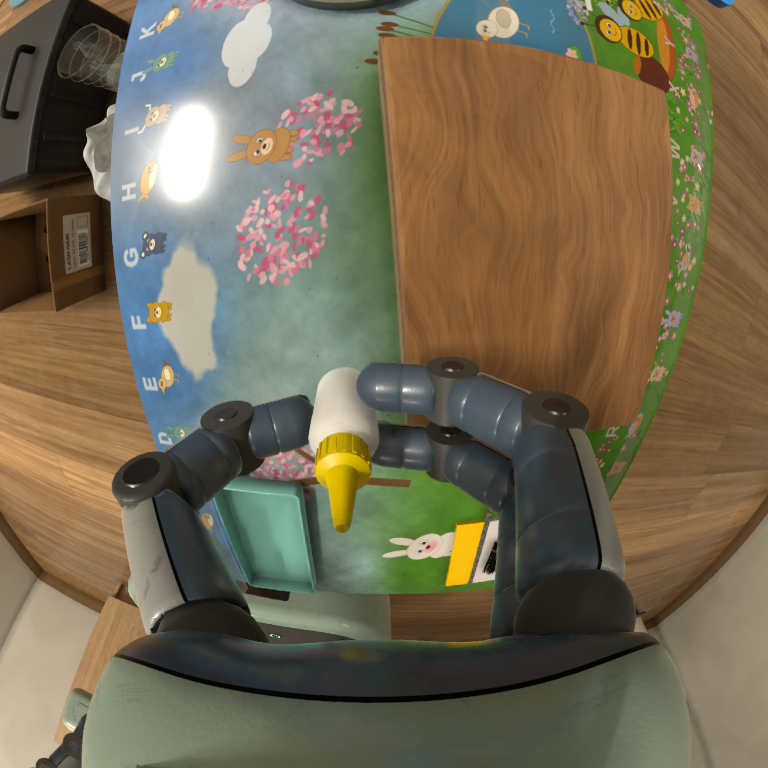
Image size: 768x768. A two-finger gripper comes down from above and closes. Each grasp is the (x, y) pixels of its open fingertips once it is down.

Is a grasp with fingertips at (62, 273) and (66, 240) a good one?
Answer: No

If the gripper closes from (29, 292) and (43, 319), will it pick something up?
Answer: No

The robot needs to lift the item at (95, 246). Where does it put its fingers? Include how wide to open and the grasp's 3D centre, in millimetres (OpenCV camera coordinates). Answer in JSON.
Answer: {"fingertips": [[34, 318], [39, 292]], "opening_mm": 54, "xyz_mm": [-548, -123, 326]}

